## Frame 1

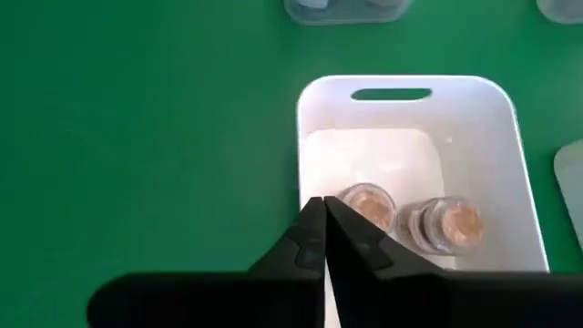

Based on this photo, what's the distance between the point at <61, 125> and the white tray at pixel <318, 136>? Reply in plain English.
Straight line: 21.8 cm.
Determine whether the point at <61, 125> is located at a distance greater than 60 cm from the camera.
no
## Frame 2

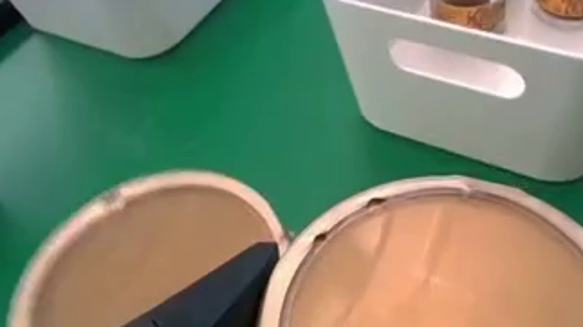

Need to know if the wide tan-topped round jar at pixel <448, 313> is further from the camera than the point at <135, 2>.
no
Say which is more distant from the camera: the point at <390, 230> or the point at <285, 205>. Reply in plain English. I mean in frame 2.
The point at <285, 205> is farther.
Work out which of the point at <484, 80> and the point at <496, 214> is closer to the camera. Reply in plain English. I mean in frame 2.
The point at <496, 214> is nearer the lens.
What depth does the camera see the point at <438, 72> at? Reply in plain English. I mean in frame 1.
About 28.3 cm.
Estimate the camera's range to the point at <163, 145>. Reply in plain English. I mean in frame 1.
Around 25.0 cm.
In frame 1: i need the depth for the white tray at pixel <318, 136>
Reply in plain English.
It's 25.6 cm away.
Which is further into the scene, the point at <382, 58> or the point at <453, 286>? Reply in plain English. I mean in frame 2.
Farther: the point at <382, 58>
